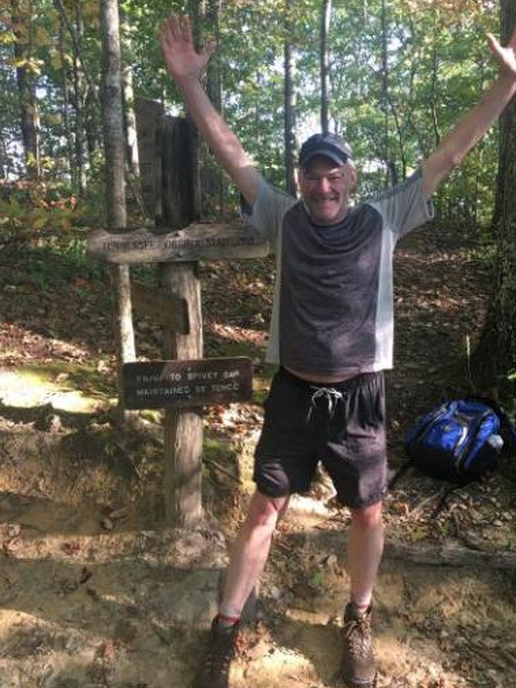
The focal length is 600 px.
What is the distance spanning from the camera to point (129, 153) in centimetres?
1597

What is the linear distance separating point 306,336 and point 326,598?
6.50ft

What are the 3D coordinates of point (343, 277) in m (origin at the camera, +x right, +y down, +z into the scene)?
(0.42, -0.32, 2.95)

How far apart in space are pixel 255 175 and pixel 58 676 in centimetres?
288

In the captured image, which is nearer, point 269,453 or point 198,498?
point 269,453

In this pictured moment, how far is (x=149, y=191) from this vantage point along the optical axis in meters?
3.61

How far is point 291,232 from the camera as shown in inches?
121

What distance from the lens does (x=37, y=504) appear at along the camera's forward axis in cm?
426

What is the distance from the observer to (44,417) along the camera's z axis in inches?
189

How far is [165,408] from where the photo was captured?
150 inches

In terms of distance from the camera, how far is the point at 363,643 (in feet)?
11.3

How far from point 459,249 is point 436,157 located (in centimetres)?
935

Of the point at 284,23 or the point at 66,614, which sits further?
the point at 284,23

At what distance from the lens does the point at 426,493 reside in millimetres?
4683

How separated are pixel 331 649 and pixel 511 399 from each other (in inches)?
103

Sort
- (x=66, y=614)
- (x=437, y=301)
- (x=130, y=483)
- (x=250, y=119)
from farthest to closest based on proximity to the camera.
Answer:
(x=250, y=119) > (x=437, y=301) > (x=130, y=483) > (x=66, y=614)

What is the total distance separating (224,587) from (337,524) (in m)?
1.26

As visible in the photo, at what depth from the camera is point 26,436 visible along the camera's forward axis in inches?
178

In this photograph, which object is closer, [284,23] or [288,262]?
[288,262]

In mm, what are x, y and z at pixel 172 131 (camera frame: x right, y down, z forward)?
(-499, -1244, 3545)

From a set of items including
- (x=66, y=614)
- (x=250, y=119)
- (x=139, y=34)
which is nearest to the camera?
(x=66, y=614)

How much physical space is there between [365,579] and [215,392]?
1415 mm

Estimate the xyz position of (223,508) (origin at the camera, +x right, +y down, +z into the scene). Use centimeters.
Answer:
(-25, 120, 440)
